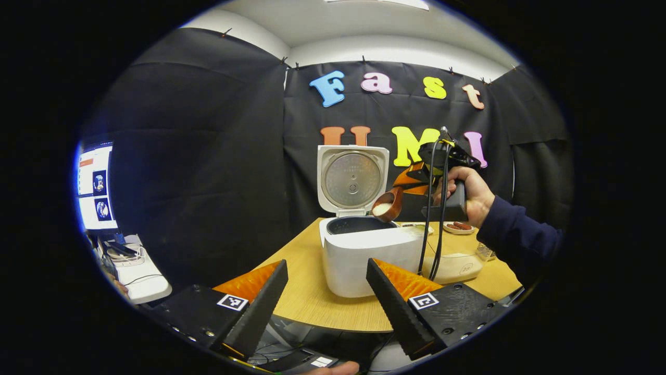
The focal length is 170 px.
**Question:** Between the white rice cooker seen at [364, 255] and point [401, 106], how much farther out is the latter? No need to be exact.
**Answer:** 672 mm

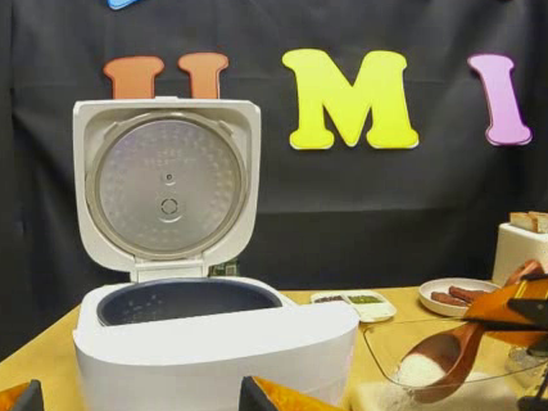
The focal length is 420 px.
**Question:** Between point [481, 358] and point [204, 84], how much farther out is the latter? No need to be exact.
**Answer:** 434 mm

